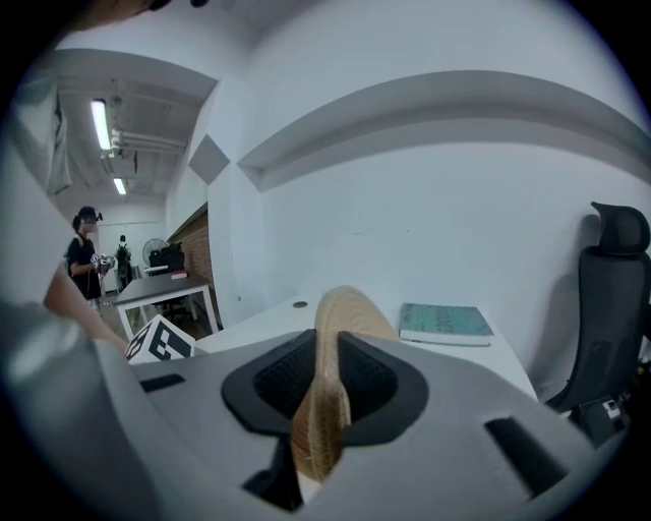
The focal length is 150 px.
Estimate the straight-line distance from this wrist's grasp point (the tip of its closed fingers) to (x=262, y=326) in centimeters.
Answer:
45.5

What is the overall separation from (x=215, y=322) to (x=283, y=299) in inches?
35.21

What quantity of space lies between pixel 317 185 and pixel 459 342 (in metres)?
0.721

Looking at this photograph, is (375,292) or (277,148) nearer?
(375,292)

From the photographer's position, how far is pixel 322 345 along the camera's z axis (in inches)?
4.16

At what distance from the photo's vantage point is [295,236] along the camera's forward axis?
725 millimetres

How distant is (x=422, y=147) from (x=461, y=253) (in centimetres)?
37.0

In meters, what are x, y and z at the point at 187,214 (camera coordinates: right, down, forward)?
(-1.729, -0.519, 1.488)

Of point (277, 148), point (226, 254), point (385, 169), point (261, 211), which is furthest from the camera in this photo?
point (261, 211)

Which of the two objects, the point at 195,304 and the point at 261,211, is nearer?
the point at 261,211

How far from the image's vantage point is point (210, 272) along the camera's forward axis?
59.70 inches

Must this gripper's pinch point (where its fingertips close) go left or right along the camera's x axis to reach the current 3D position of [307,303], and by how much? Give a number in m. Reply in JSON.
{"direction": "left", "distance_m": 0.075}

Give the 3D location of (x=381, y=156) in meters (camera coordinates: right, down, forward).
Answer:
(0.197, -0.356, 0.475)

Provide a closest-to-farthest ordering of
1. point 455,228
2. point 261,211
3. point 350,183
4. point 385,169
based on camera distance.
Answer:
point 455,228, point 385,169, point 350,183, point 261,211

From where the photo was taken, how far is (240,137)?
25.84 inches

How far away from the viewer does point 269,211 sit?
0.809 m

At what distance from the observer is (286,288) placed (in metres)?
0.803

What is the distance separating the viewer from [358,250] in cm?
56.9

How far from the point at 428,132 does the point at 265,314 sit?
0.881 metres

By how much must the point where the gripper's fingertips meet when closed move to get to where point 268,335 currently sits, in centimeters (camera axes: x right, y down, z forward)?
(-17.0, 18.6, 31.0)

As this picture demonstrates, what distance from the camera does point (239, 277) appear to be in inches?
29.45

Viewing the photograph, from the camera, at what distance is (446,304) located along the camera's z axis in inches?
16.72

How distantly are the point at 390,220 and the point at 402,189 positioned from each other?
0.366 feet

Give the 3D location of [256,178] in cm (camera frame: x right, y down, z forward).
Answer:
(-41.4, -45.9, 80.8)

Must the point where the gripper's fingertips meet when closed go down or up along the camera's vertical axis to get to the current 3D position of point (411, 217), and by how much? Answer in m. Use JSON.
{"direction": "up", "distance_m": 0.180}

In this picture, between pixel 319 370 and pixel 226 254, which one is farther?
pixel 226 254

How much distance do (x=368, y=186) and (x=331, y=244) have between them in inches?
10.56
